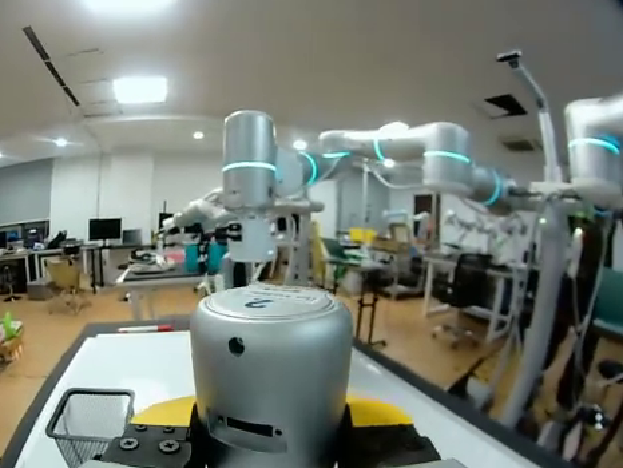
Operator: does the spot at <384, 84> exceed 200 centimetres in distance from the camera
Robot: yes
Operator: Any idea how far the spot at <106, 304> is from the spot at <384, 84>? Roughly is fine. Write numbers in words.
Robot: four hundred forty-two centimetres
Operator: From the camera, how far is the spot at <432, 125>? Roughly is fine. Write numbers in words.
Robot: sixty-five centimetres
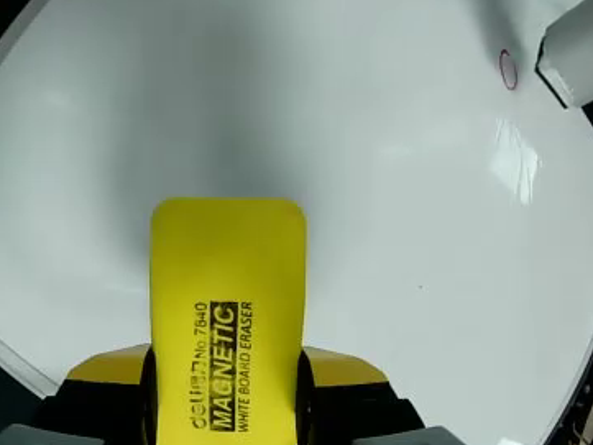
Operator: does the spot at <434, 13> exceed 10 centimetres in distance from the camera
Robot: yes
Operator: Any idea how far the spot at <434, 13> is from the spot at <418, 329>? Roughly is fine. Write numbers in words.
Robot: twenty-one centimetres
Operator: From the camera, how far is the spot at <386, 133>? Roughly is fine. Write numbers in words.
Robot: nineteen centimetres
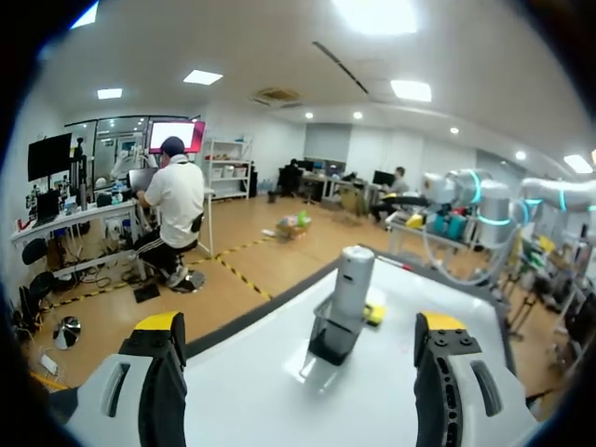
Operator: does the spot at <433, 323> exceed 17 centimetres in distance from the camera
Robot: no
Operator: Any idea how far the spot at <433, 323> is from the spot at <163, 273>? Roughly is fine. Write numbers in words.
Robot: one hundred eighty-one centimetres
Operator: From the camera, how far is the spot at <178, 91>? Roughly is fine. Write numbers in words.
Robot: two hundred eighty-four centimetres
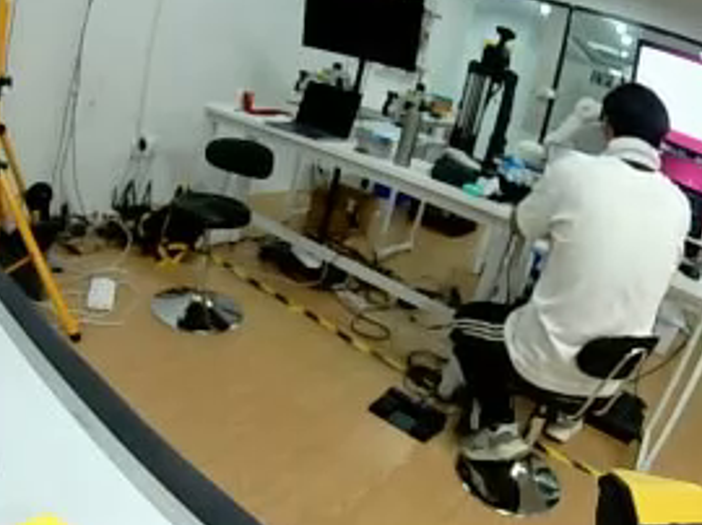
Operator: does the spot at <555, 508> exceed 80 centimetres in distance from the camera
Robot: yes
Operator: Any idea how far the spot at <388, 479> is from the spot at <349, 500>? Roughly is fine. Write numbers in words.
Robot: sixteen centimetres
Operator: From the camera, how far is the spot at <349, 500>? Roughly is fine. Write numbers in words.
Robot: one hundred forty-five centimetres
